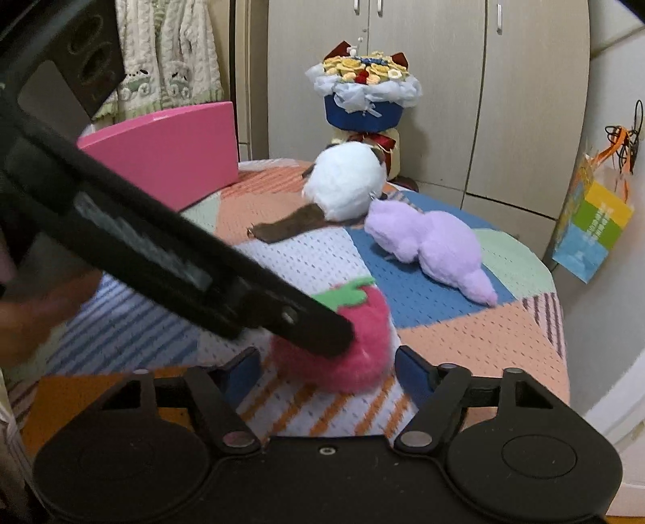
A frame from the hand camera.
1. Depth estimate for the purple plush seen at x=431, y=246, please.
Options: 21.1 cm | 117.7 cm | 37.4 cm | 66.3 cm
21.1 cm
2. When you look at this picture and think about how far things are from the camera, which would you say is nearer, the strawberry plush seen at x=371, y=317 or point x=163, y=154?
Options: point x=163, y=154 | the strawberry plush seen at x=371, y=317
the strawberry plush seen at x=371, y=317
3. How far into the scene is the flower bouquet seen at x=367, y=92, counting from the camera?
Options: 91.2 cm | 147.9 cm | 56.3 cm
56.3 cm
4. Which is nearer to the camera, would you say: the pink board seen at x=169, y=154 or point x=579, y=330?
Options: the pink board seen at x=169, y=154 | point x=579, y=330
the pink board seen at x=169, y=154
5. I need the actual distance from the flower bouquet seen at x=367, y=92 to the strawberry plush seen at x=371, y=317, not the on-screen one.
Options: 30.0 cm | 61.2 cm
61.2 cm
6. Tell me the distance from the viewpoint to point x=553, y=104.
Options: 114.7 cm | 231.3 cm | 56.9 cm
56.9 cm
